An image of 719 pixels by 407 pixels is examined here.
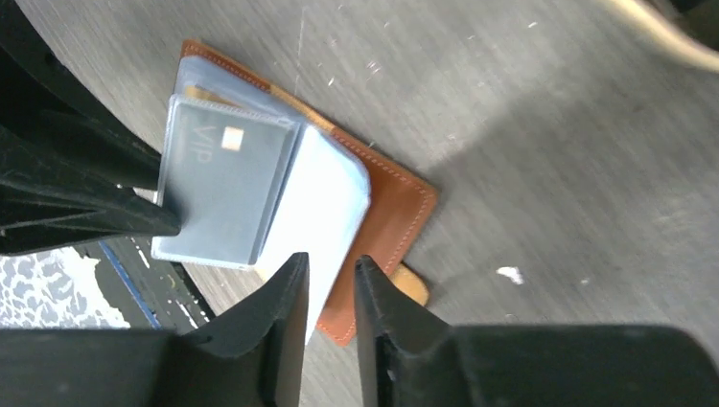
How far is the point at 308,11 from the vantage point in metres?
0.19

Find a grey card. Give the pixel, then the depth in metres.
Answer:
(223, 184), 0.199 metres

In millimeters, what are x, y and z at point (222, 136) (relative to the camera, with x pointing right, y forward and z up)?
(-63, 188, 31)

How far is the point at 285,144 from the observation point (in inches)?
7.69

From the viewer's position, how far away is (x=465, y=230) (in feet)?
0.60

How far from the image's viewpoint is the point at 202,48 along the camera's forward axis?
8.53 inches

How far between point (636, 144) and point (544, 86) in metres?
0.04

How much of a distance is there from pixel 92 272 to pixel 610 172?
375mm

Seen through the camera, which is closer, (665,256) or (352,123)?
(665,256)

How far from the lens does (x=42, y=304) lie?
408mm

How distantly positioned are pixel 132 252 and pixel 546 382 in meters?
0.34

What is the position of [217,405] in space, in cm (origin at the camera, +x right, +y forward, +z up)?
(-1.6, 4.5, -2.3)

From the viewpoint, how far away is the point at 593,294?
166 millimetres

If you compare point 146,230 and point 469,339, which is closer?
point 469,339

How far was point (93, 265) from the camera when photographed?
0.33 metres

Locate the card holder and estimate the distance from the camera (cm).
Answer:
(396, 193), 19.0 cm

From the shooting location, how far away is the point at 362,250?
20.6 cm

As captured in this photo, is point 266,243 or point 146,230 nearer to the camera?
point 146,230
